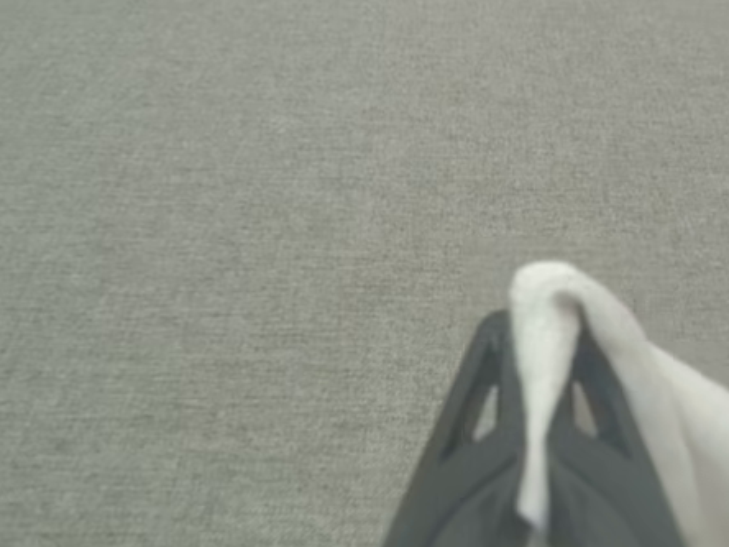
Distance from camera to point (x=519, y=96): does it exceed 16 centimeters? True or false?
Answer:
True
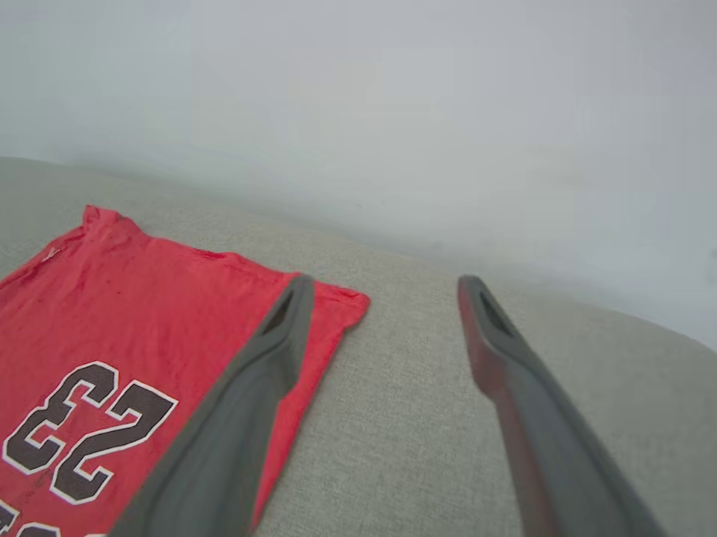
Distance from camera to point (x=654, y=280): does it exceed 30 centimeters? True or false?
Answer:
True
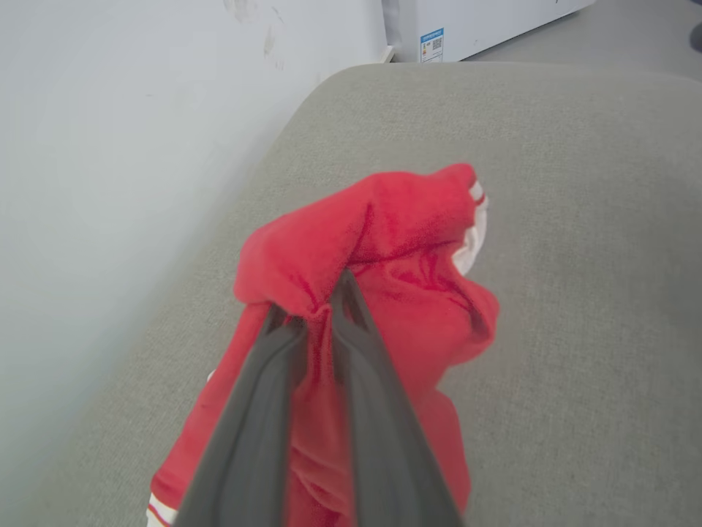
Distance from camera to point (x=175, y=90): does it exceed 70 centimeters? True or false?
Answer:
False
